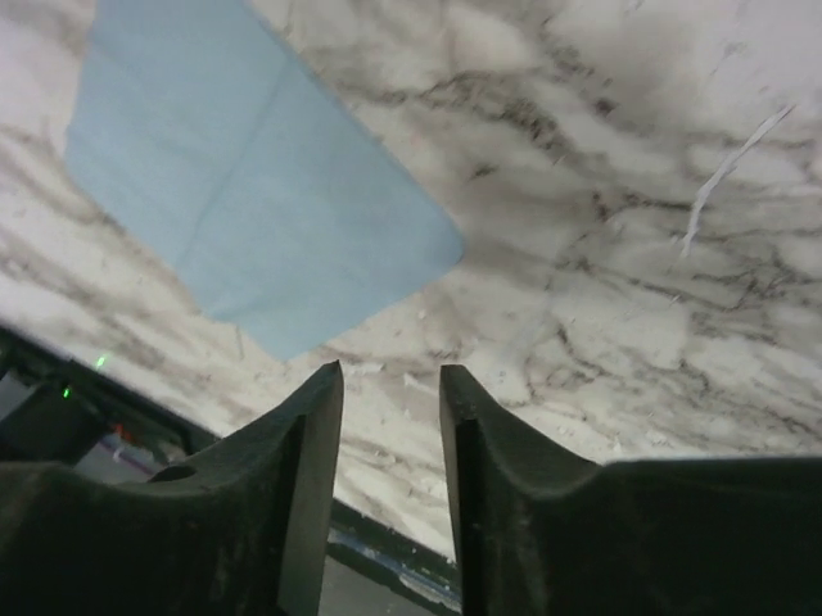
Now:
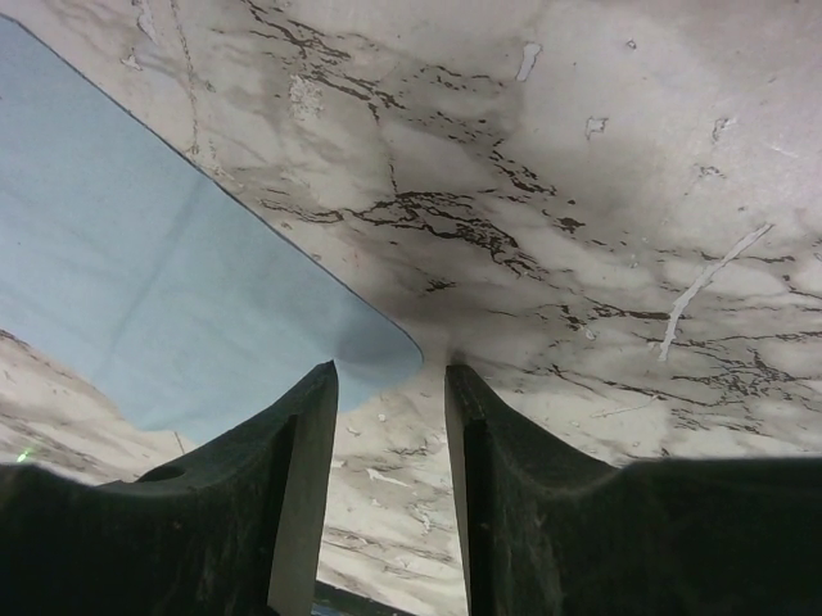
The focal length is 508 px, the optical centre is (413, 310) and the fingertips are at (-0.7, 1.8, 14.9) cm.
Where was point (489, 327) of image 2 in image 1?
[526, 217]
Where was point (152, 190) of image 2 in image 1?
[247, 71]
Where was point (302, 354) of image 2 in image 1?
[356, 242]
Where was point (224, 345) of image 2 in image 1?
[290, 231]
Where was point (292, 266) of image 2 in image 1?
[358, 148]
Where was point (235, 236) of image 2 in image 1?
[311, 119]
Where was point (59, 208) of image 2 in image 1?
[168, 89]
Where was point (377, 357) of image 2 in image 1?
[423, 247]
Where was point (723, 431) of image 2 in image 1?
[741, 341]
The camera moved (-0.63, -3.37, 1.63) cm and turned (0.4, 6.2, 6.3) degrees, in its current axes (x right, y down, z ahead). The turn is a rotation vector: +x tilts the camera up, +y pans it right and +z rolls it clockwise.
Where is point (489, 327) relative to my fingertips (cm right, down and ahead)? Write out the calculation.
Match in image 1: (526, 217)
Lens distortion: small
Without the rotation = (526, 217) rotated by (-0.4, -6.2, -6.3) degrees = (459, 214)
Disparity in y = 214 - 327 = -113 px
Pixels from centre = 214 - 310 = -96 px
Depth = (focal length * move down - pixels from centre * move ahead) / disparity = (508 * (-3.37) - (-96) * 1.63) / (-113) = (-1711.96 - (-156.48)) / (-113) = -1555.48 / (-113) = 13.8 cm
Right of the camera = (x - centre x) * depth / focal length = (489 - 413) * 13.8 / 508 = 2.1 cm
Down from the camera = (y - centre y) * depth / focal length = (327 - 310) * 13.8 / 508 = 0.5 cm
Offset = (right, down, depth) - fingertips = (2.1, 0.5, 13.8) - (-0.7, 1.8, 14.9) = (2.8, -1.3, -1.1) cm
Between the fingers? no
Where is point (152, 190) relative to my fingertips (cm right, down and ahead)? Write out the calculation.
Match in image 1: (247, 71)
Lens distortion: small
Without the rotation = (247, 71) rotated by (-0.4, -6.2, -6.3) degrees = (158, 88)
Disparity in y = 88 - 190 = -102 px
Pixels from centre = 88 - 310 = -222 px
Depth = (focal length * move down - pixels from centre * move ahead) / disparity = (508 * (-3.37) - (-222) * 1.63) / (-102) = (-1711.96 - (-361.86)) / (-102) = -1350.1 / (-102) = 13.2 cm
Right of the camera = (x - centre x) * depth / focal length = (152 - 413) * 13.2 / 508 = -6.8 cm
Down from the camera = (y - centre y) * depth / focal length = (190 - 310) * 13.2 / 508 = -3.1 cm
Offset = (right, down, depth) - fingertips = (-6.8, -3.1, 13.2) - (-0.7, 1.8, 14.9) = (-6.1, -4.9, -1.7) cm
Between the fingers? no
